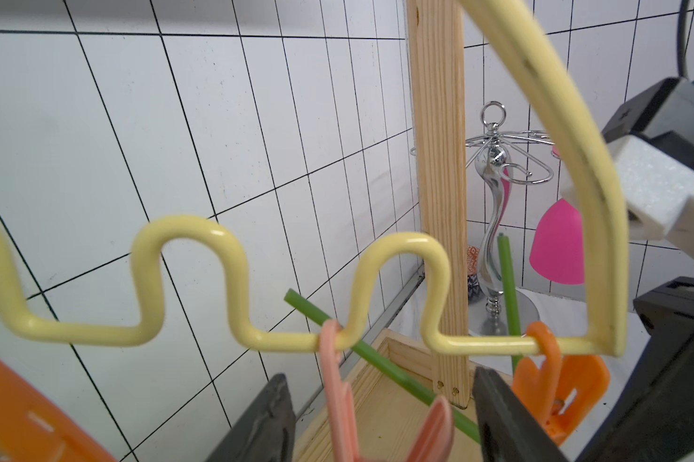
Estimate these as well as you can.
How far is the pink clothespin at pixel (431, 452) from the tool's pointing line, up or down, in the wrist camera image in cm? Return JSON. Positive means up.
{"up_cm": -0.7}
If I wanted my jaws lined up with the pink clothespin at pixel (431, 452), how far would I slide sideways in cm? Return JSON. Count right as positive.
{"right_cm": 1.5}
